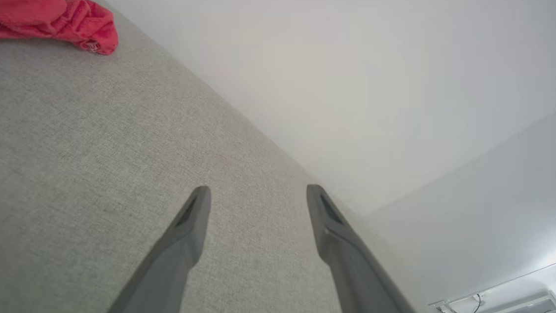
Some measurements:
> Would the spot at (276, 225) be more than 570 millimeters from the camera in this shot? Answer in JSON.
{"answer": false}
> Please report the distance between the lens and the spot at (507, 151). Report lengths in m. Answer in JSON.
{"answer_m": 0.697}
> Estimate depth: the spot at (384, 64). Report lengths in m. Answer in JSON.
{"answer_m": 0.549}
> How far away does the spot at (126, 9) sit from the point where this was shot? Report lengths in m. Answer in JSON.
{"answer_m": 0.467}
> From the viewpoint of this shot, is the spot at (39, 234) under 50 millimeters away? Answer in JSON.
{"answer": false}
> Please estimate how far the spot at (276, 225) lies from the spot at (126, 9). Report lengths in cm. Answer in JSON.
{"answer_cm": 52.9}
